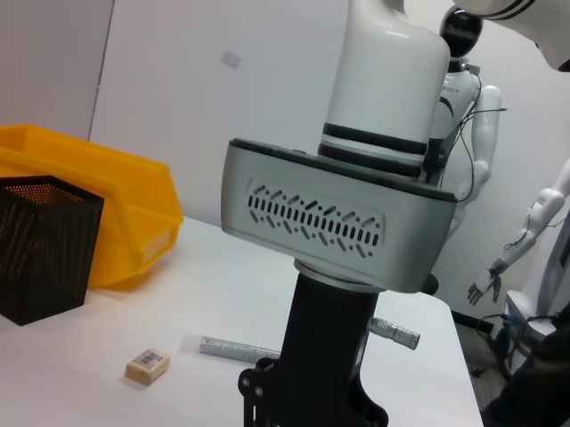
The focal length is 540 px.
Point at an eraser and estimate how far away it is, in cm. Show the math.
Location: (149, 365)
Endpoints: (132, 380), (162, 353)
Size in the image = √((162 − 132)² + (380 − 353)²) = 40 px
True size ≈ 3.2 cm
Depth = focal length × true size ÷ size in the image = 540 × 3.2 ÷ 40 = 43.2 cm
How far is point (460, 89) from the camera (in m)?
2.268
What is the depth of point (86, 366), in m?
0.433
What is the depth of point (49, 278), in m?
0.472
